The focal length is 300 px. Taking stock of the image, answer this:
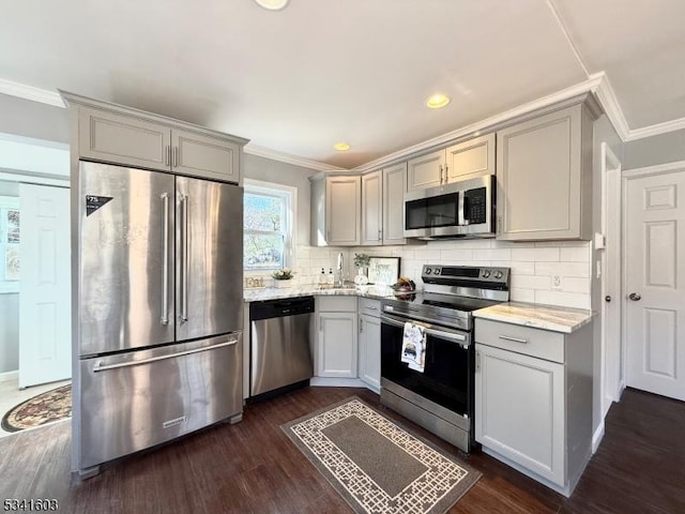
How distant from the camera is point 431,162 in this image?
2701 millimetres

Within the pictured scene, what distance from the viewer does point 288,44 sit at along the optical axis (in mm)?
1598

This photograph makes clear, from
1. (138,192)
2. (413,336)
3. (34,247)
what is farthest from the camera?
(34,247)

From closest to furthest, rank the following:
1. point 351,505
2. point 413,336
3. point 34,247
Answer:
point 351,505 → point 413,336 → point 34,247

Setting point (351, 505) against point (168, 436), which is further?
point (168, 436)

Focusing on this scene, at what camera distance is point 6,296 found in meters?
3.16

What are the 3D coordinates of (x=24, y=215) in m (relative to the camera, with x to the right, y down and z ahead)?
(-3.14, -0.41, 2.91)

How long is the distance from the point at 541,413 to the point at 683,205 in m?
2.42

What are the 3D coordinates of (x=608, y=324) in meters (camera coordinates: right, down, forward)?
(2.33, 0.59, 2.58)

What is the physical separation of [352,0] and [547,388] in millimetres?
2191

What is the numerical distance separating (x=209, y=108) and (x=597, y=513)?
3.48 meters

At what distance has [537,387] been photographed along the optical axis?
1.68 metres

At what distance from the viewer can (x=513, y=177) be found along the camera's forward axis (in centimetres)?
215

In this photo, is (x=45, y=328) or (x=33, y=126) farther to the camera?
(x=45, y=328)

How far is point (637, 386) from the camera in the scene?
2.84m

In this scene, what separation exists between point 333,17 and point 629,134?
9.55ft

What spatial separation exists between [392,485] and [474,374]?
840 mm

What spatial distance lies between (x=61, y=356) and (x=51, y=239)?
1.22 m

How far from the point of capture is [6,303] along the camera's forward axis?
3.16 m

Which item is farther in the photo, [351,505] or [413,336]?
[413,336]

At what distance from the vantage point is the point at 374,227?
10.8ft

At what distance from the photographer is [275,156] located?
3316 mm

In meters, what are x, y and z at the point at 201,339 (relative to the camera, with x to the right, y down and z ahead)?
(-1.03, 0.61, 2.16)
